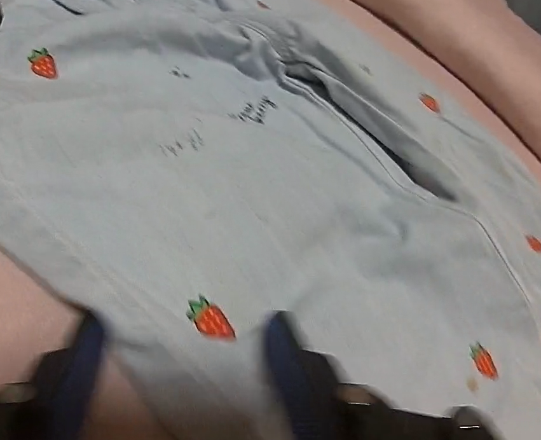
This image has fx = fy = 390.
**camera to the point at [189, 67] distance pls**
20.7cm

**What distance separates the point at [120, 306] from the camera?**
11.3cm

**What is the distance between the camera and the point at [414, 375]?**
14.8cm

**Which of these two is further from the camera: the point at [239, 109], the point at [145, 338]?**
the point at [239, 109]

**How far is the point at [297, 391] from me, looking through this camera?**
9.3cm

